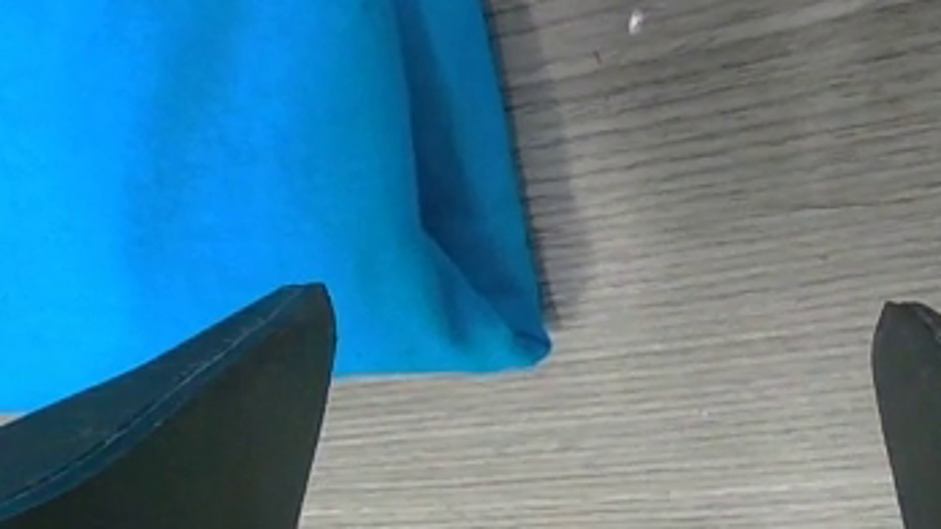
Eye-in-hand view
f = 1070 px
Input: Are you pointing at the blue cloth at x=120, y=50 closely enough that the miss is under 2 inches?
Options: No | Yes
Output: No
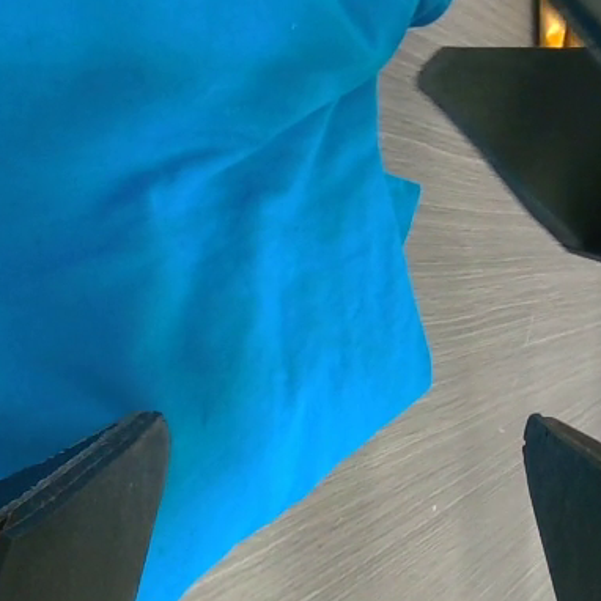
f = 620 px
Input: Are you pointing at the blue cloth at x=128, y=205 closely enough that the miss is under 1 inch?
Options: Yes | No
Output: No
